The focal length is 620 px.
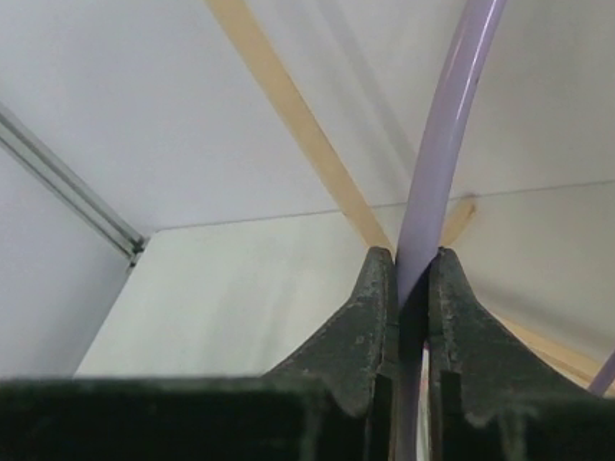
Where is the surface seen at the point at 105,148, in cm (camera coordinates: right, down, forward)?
(-27.6, -11.7, 92.7)

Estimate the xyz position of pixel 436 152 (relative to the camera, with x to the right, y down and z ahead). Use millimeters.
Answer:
(29, -17, 134)

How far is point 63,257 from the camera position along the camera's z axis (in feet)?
3.362

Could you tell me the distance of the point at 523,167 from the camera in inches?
28.03

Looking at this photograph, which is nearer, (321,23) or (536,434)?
(536,434)

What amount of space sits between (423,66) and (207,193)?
1.380ft

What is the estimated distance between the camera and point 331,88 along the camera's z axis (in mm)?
707

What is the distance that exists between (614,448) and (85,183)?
1049 millimetres

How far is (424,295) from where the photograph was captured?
0.115m

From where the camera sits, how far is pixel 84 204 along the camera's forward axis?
1032mm

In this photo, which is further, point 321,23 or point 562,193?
point 562,193

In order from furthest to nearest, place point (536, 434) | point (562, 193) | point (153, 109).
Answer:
point (153, 109), point (562, 193), point (536, 434)

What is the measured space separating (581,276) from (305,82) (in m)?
0.377

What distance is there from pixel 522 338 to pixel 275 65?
35.2 cm

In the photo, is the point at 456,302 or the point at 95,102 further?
the point at 95,102

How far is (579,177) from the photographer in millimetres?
695

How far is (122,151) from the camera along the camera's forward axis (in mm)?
924

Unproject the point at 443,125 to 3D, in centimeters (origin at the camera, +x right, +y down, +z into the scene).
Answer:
(3.0, -2.3, 13.5)

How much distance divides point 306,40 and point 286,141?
166 millimetres

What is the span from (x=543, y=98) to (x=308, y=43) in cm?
26.0

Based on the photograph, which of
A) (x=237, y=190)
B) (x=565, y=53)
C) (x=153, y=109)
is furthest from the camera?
(x=237, y=190)

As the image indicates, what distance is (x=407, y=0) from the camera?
58.6 centimetres

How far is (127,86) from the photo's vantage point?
809mm
